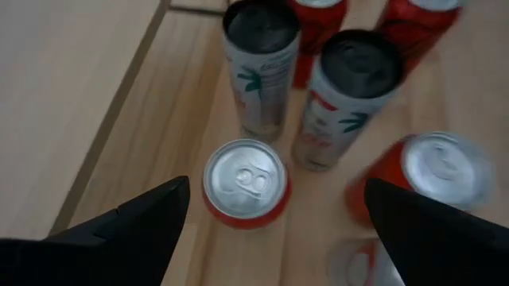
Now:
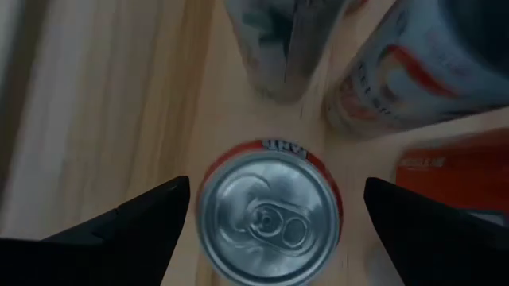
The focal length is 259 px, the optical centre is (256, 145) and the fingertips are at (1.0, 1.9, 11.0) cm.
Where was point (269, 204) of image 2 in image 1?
[248, 169]
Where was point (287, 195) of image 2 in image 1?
[255, 163]
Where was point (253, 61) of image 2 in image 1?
[242, 103]
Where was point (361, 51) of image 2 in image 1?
[306, 103]
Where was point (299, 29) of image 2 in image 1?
[266, 82]
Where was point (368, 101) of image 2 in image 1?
[311, 129]
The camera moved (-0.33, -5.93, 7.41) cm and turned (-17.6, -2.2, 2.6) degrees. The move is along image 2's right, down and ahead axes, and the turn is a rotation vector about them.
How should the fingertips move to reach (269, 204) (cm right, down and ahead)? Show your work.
Same point in image 1: (248, 169)
Lens distortion: small
Corrected for the turn = (248, 169) rotated by (17.6, 2.2, -2.6) degrees = (257, 89)
Shift in y = 89 - 204 = -115 px
Pixels from centre = 89 - 145 = -56 px
Depth = (focal length * move down - pixels from centre * move ahead) / shift = (259 * (-5.93) - (-56) * 7.41) / (-115) = (-1535.87 - (-414.96)) / (-115) = -1120.91 / (-115) = 9.7 cm
Right of the camera = (x - centre x) * depth / focal length = (269 - 256) * 9.7 / 259 = 0.5 cm
Down from the camera = (y - centre y) * depth / focal length = (204 - 145) * 9.7 / 259 = 2.2 cm
Offset = (right, down, depth) - fingertips = (0.5, 2.2, 9.7) - (1.0, 1.9, 11.0) = (-0.5, 0.3, -1.3) cm
Would the fingertips close on that exact spot? yes
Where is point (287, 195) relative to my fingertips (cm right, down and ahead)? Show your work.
Same point in image 1: (255, 163)
Lens distortion: small
Corrected for the turn = (255, 163) rotated by (17.6, 2.2, -2.6) degrees = (264, 82)
Shift in y = 82 - 195 = -113 px
Pixels from centre = 82 - 145 = -63 px
Depth = (focal length * move down - pixels from centre * move ahead) / shift = (259 * (-5.93) - (-63) * 7.41) / (-113) = (-1535.87 - (-466.83)) / (-113) = -1069.04 / (-113) = 9.5 cm
Right of the camera = (x - centre x) * depth / focal length = (287 - 256) * 9.5 / 259 = 1.1 cm
Down from the camera = (y - centre y) * depth / focal length = (195 - 145) * 9.5 / 259 = 1.8 cm
Offset = (right, down, depth) - fingertips = (1.1, 1.8, 9.5) - (1.0, 1.9, 11.0) = (0.1, -0.1, -1.5) cm
Would the fingertips close on that exact spot? yes
